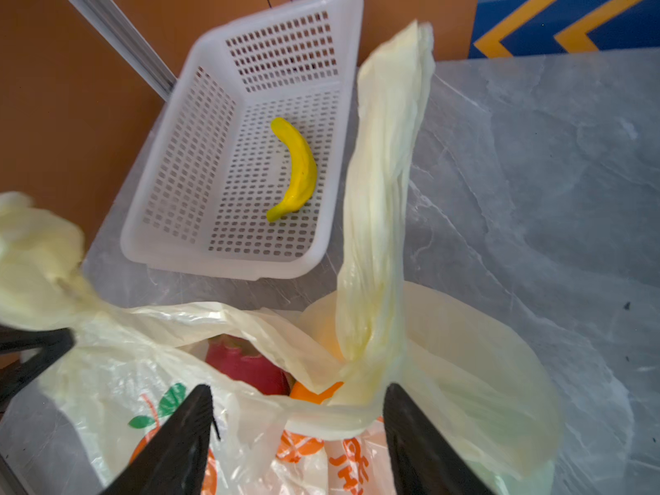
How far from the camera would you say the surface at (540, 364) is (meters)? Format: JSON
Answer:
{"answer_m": 0.267}
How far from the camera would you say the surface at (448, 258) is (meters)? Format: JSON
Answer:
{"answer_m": 0.315}
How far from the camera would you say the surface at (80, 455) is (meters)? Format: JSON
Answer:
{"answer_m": 0.348}
